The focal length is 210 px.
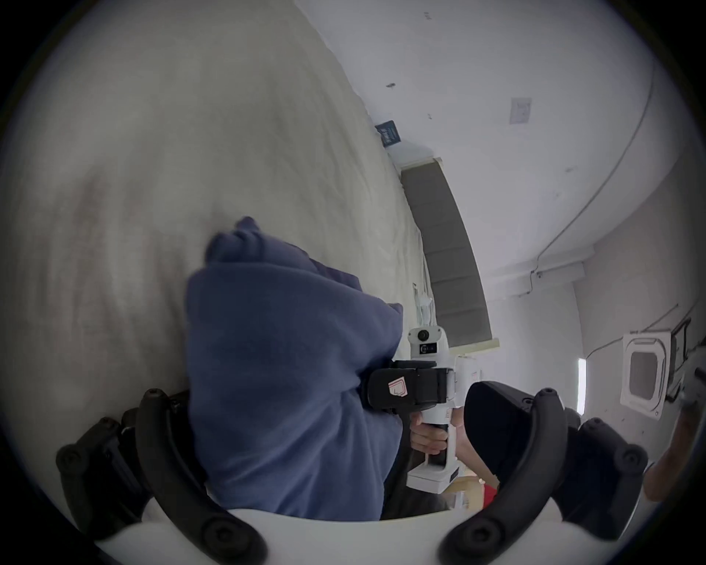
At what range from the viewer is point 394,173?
3.029ft

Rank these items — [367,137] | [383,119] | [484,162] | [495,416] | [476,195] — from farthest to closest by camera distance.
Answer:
[476,195] > [484,162] > [383,119] > [367,137] > [495,416]

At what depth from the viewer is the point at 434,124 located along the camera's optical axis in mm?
945

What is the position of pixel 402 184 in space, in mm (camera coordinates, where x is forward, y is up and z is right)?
(1188, 618, 307)

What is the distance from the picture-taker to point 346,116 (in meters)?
0.335

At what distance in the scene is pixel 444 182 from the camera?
1099mm

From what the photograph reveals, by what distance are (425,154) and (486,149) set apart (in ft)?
1.551

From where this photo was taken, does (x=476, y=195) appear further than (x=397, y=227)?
Yes

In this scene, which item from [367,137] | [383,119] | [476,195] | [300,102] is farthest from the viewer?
[476,195]

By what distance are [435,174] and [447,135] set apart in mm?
286

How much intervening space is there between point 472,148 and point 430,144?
33.4 centimetres

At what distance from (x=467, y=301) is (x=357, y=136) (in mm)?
875

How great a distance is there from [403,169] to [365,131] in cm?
85.0

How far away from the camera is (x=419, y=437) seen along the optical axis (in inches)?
10.59

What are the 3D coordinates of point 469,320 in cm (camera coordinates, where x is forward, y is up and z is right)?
(90.2, -18.1, 56.2)

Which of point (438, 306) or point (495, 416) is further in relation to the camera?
point (438, 306)

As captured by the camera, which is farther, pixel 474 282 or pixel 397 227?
pixel 474 282

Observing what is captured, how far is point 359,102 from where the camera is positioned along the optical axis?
0.578 meters

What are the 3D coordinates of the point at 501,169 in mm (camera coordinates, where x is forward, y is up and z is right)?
(1260, 930, 1210)

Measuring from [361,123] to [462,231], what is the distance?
0.793 m

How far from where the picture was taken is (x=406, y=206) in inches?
36.17

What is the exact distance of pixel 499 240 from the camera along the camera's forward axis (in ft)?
7.029

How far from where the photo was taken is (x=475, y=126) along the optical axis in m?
0.911
